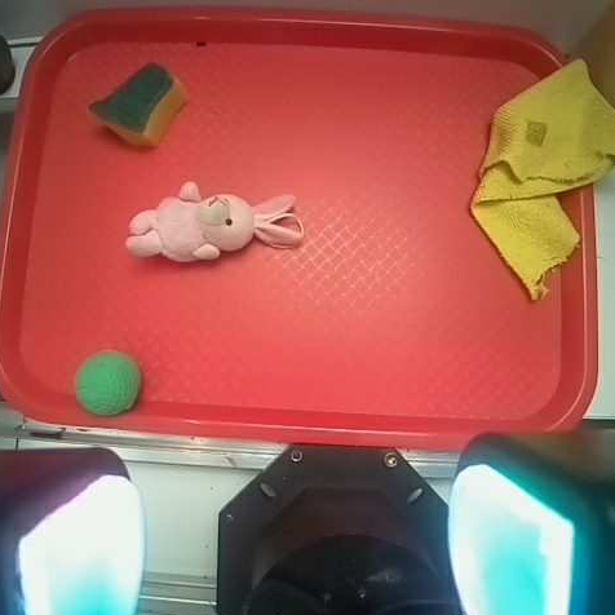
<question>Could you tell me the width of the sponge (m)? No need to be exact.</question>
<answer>0.06</answer>
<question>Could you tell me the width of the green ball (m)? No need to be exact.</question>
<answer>0.04</answer>
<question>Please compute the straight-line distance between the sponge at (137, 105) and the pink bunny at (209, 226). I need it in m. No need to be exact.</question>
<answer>0.10</answer>
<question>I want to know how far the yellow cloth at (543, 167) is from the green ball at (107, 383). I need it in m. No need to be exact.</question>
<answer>0.33</answer>
